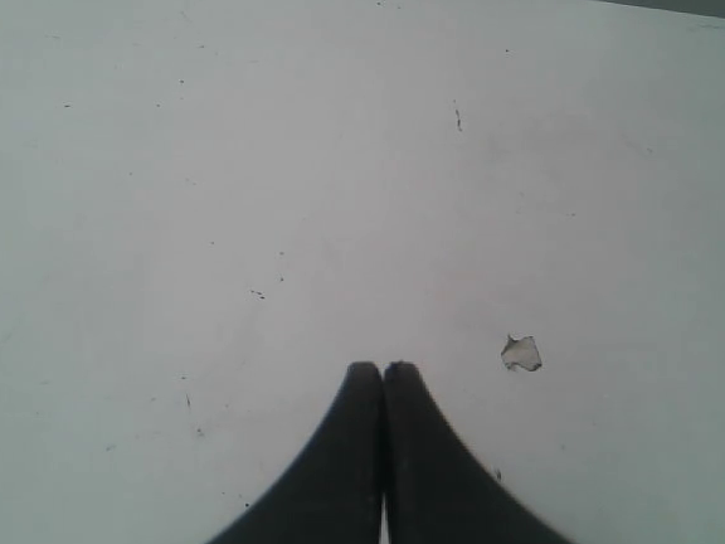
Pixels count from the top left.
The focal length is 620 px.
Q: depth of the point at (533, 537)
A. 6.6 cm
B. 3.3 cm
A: A
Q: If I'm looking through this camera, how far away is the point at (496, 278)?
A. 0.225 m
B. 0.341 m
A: B
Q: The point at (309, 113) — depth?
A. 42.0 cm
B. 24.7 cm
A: A
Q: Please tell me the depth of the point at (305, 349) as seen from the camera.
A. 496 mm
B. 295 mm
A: B
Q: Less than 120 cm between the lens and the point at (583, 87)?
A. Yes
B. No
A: A
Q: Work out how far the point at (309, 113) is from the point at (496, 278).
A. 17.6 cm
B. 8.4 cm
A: A
